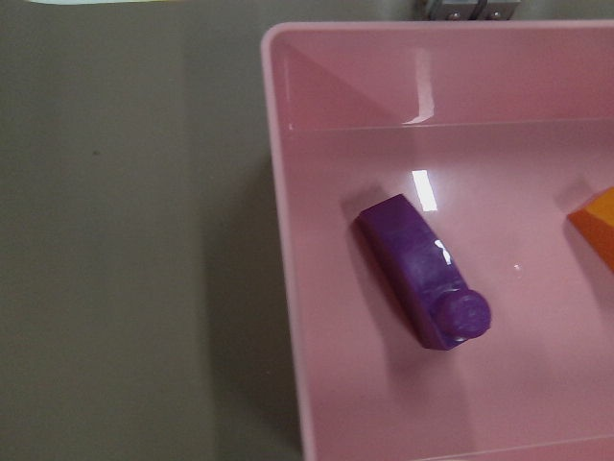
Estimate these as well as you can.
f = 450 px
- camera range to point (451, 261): 26.4 centimetres
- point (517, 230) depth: 31.0 centimetres
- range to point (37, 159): 29.9 centimetres
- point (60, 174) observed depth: 29.8 centimetres
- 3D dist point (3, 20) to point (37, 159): 11.2 centimetres
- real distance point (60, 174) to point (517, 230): 31.3 centimetres
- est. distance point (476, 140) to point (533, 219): 6.9 centimetres
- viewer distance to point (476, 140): 32.4 centimetres
